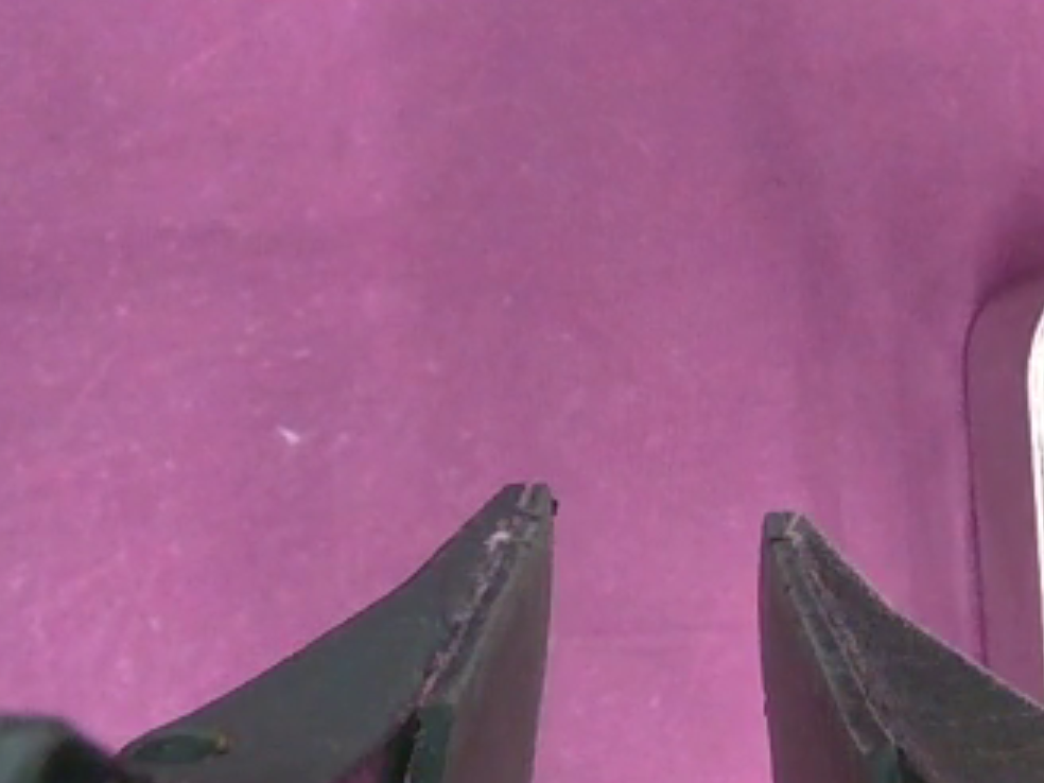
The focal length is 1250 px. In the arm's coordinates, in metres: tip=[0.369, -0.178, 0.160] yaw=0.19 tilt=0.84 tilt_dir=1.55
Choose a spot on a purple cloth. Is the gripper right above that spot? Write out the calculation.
Purple cloth: pixel (259, 81)
Going straight down, the gripper lands at: (512, 416)
Gap right in the picture ≈ -0.055 m
Gap up in the picture ≈ 0.072 m
Picture right, in the arm's axes = (cos(yaw), sin(yaw)) = (cos(0.19), sin(0.19)) = (0.982, 0.189)
Picture up, in the arm's axes = (-sin(yaw), cos(yaw)) = (-0.189, 0.982)
Move = gap right × picture right + gap up × picture up = -0.055 × (0.982, 0.189) + 0.072 × (-0.189, 0.982) = (-0.068, 0.060) m
Target = tip + move = (0.369, -0.178) + (-0.068, 0.060) = (0.301, -0.118) m
Distance to move = √((-0.068)² + 0.060²) = 0.091 m
Lined up (within 0.02 m)? 0.091 ≥ 0.02, so no
